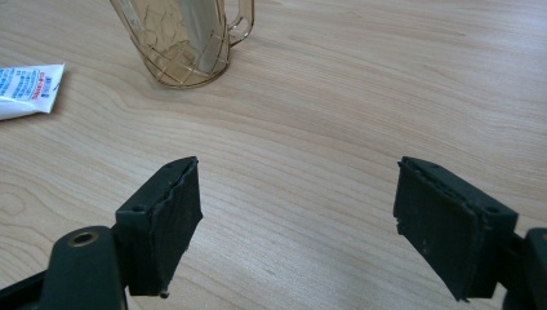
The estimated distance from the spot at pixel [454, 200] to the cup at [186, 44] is 19.1 centimeters.
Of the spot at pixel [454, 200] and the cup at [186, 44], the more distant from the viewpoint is the cup at [186, 44].
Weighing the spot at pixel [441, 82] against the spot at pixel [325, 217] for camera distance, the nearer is the spot at pixel [325, 217].
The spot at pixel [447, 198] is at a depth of 7.1 centimeters.
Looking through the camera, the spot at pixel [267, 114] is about 20.2 centimeters away.
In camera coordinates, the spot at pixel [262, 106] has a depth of 20.6 centimeters.
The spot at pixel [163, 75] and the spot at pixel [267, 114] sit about 8.9 centimeters from each other.
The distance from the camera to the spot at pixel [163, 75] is 21.7 centimeters.
